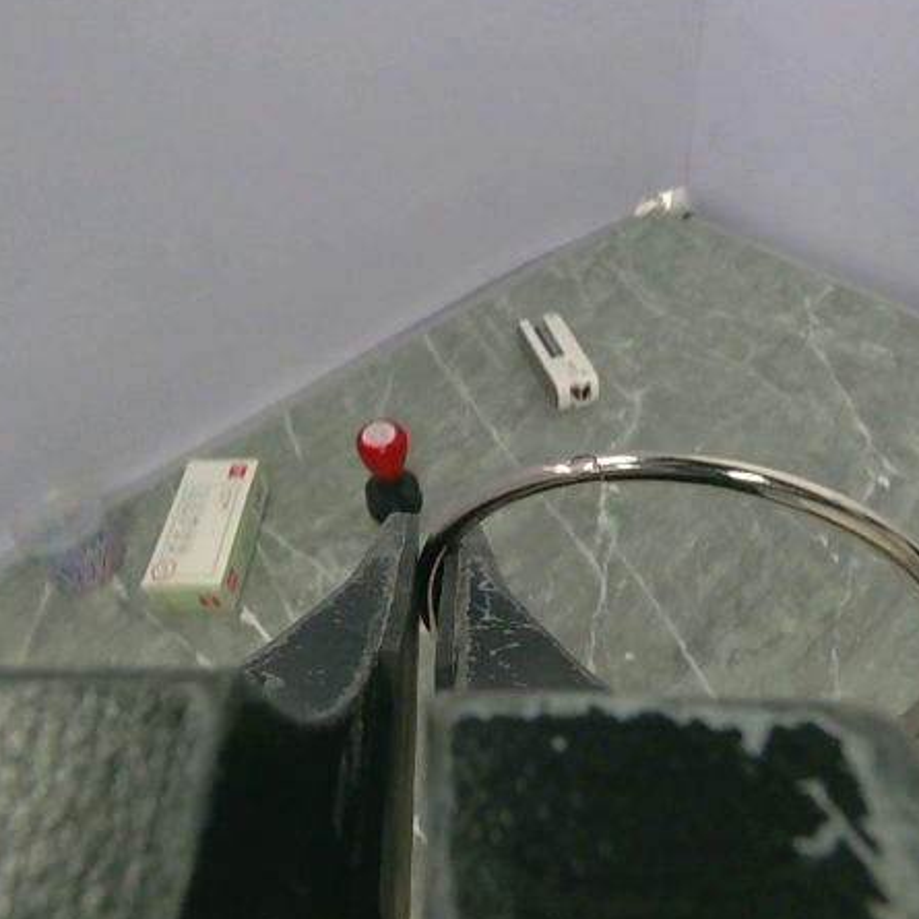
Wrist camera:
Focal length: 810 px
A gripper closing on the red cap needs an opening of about 35 mm.
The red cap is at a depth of 547 mm.
